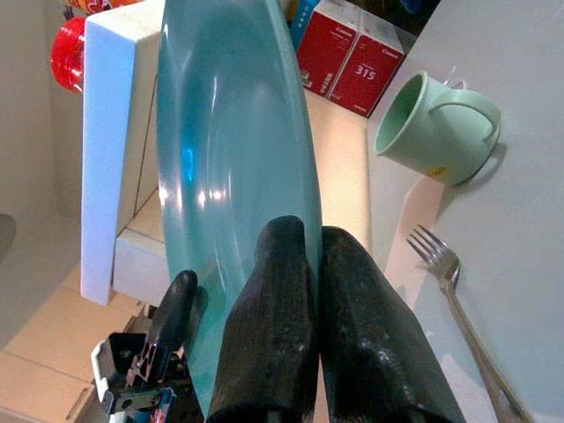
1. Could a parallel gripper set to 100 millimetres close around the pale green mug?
Yep.
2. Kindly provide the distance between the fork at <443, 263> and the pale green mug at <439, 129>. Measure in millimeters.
109
